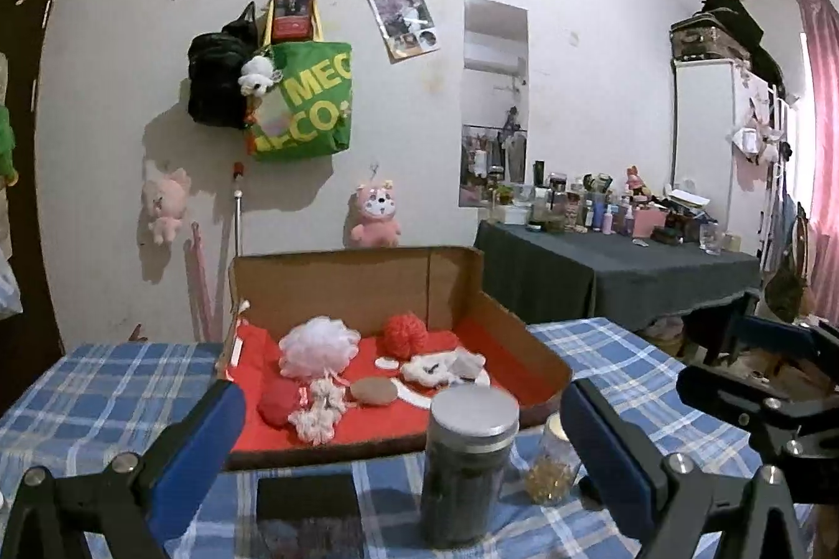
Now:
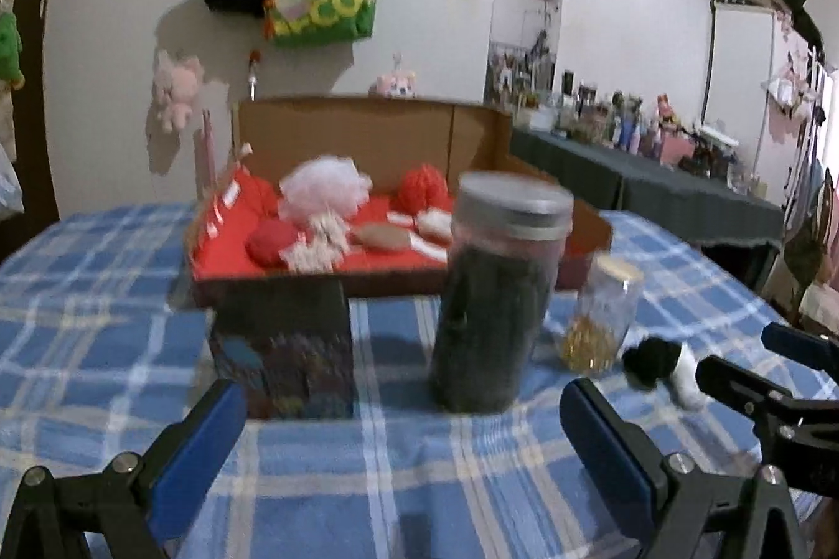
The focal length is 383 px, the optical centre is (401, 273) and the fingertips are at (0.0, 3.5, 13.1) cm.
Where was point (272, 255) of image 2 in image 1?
[282, 420]
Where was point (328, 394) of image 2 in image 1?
[346, 546]
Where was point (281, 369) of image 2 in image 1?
[311, 536]
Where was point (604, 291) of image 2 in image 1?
[556, 448]
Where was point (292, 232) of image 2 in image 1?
[294, 391]
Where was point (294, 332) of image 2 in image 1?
[321, 516]
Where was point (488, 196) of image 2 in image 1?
[452, 426]
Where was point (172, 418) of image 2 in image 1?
out of view
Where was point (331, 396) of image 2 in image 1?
[347, 547]
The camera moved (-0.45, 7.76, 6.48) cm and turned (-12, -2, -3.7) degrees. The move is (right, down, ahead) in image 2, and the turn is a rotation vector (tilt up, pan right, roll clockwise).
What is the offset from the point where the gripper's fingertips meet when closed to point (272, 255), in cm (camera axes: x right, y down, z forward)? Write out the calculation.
Match in image 1: (282, 420)
Lens distortion: too large to triangulate
Depth ≈ 31.6 cm
Right of the camera ≈ -11.1 cm
Down from the camera ≈ -1.6 cm
From the fingertips = (right, down, depth) - fingertips = (-11.1, -1.6, 31.6) - (0.0, 3.5, 13.1) = (-11.1, -5.1, 18.5) cm
If I closed now, would that point be between the fingertips? no
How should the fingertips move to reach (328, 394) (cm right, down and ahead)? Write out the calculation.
Match in image 1: (346, 546)
Lens distortion: too large to triangulate
Depth ≈ 18.6 cm
Right of the camera ≈ -3.7 cm
Down from the camera ≈ 6.2 cm
From the fingertips = (right, down, depth) - fingertips = (-3.7, 6.2, 18.6) - (0.0, 3.5, 13.1) = (-3.7, 2.7, 5.5) cm
If I closed now, would that point be between the fingertips? no
